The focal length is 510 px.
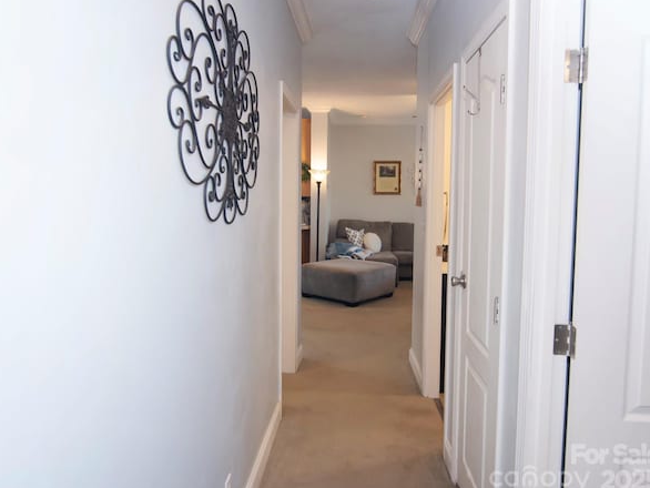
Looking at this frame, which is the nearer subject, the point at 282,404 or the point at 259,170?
the point at 259,170

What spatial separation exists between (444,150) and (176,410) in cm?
250

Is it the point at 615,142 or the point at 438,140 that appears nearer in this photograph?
the point at 615,142

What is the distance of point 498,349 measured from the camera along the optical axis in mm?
1701

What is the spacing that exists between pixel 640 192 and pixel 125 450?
133 centimetres

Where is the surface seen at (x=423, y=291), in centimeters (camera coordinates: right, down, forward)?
(69, 33, 357)

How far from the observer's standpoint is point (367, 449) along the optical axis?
8.95 feet

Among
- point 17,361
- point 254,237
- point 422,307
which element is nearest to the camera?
point 17,361

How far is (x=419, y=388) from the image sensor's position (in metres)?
3.60

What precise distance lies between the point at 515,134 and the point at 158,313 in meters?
1.15

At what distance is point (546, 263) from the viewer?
1355mm

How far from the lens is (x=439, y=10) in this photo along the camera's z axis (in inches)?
117

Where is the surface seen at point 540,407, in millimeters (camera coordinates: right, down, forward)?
(588, 446, 1391)

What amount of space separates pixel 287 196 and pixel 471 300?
1.95 metres

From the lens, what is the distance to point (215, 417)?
1665 millimetres

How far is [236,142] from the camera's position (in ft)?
5.91

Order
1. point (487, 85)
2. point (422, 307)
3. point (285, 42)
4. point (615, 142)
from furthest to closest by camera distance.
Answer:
point (422, 307)
point (285, 42)
point (487, 85)
point (615, 142)

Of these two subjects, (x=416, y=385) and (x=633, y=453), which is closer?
(x=633, y=453)

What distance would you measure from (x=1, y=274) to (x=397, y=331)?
481cm

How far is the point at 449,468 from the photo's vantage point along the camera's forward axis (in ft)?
8.13

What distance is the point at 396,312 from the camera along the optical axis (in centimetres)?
609

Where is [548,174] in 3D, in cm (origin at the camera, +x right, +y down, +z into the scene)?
(59, -18, 134)

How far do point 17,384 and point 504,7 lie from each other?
1.67 m
